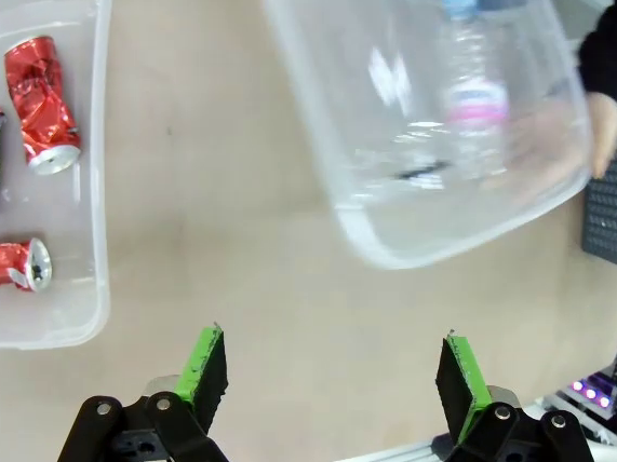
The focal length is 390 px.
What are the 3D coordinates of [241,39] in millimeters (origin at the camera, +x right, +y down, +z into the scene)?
(-66, -188, 350)

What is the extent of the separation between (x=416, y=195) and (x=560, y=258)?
30.4cm

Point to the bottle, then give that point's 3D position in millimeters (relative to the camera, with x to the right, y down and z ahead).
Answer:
[473, 94], at (193, -162, 413)

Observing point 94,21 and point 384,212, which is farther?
point 384,212

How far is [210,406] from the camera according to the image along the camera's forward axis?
0.366ft

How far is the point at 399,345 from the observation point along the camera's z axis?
0.466m

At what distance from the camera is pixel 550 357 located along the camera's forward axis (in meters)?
0.572

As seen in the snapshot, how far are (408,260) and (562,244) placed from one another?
30.1 cm

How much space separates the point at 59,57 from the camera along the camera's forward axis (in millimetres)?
302

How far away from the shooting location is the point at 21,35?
283 mm

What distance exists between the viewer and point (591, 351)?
618 millimetres

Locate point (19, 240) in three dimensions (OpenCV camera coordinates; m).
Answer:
(-0.292, 0.006, 0.322)

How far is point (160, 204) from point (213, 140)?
8.0 cm

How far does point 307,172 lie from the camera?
0.394 meters

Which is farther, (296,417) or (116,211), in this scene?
(296,417)

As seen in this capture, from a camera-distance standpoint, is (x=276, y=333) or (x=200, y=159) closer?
(x=200, y=159)

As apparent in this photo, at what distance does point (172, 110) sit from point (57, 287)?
0.699ft

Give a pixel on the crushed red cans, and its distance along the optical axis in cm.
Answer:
[41, 102], 28.1 cm

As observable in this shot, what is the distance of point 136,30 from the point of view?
0.320 metres
